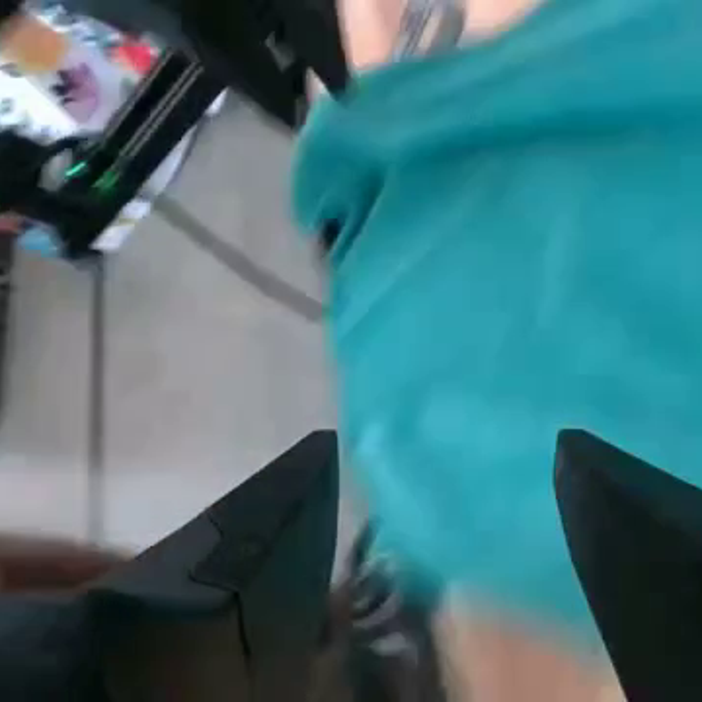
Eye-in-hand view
- the teal cloth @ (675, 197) forward offset from the fingertips along the approach axis: 108 mm
- sideways offset of the teal cloth from fingertips: Right: 77 mm
